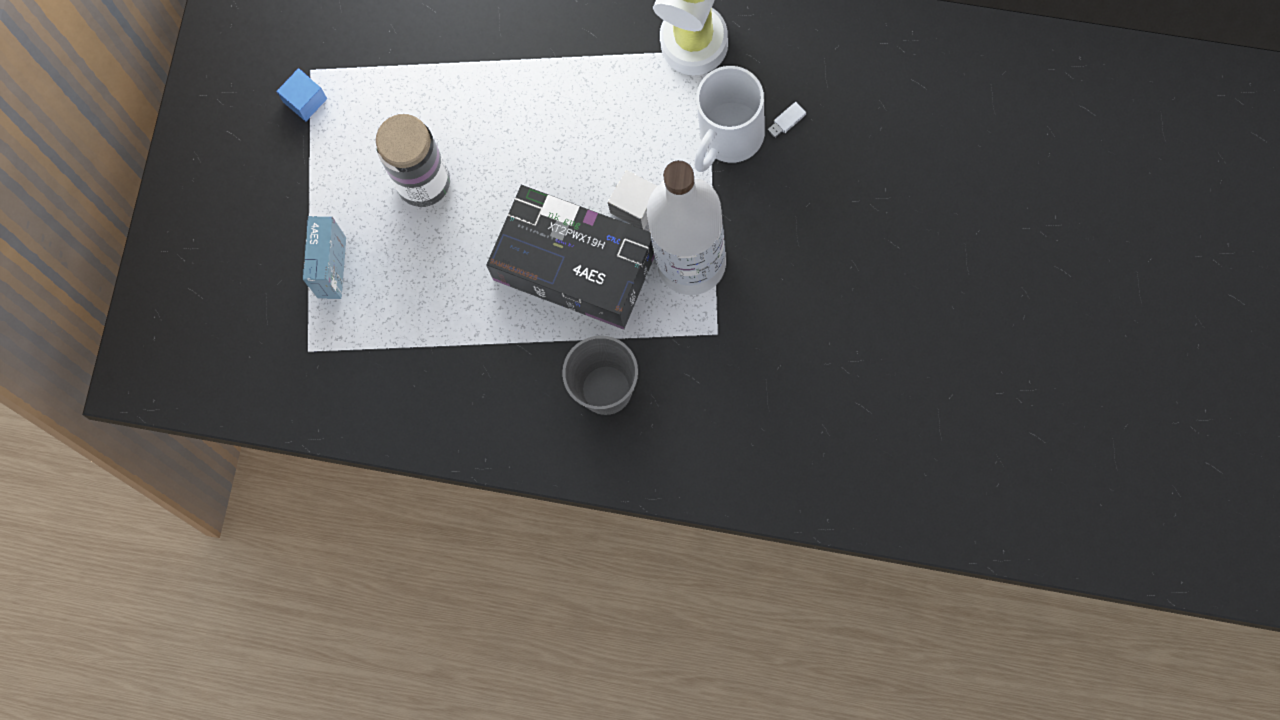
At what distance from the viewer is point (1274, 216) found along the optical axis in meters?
2.439

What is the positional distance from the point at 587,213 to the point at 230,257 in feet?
1.346

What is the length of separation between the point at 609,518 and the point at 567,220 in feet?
3.039

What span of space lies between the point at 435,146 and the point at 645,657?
1071 mm

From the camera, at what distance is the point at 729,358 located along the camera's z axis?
244.0 centimetres

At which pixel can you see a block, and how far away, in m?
[302,94], 2.506 m

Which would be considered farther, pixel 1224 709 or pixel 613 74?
pixel 1224 709

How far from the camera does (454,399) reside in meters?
2.449

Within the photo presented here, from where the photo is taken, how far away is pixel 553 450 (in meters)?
2.428

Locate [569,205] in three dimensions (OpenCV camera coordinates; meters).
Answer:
(-0.076, -0.167, 2.427)

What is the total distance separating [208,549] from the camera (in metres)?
3.294

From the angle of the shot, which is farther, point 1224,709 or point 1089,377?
point 1224,709

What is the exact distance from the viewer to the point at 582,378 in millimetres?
2430

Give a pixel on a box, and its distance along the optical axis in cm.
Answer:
[572,256], 241.4 cm

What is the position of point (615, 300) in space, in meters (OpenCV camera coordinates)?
(-0.026, -0.064, 2.399)

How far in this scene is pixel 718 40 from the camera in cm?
249.1

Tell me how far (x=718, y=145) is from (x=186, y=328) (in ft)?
2.040

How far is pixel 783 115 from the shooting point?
2.494 metres
